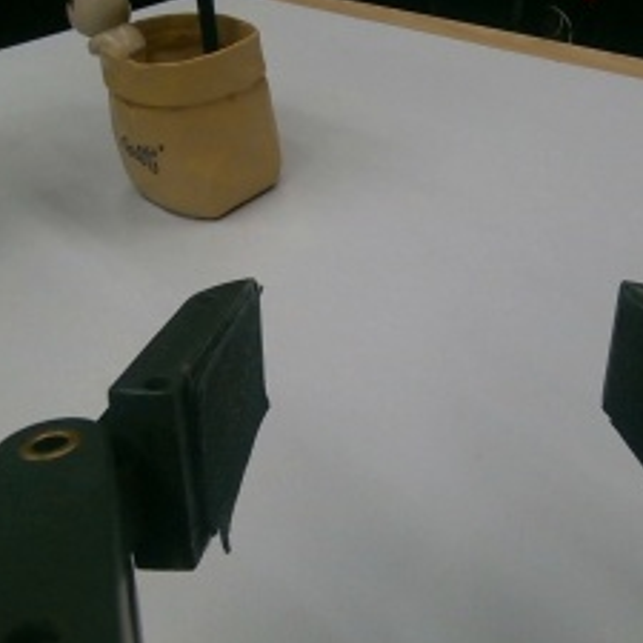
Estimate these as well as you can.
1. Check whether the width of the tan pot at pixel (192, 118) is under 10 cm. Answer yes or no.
yes
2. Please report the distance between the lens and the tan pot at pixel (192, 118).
27.2 cm
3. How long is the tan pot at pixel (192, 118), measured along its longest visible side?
10.4 cm
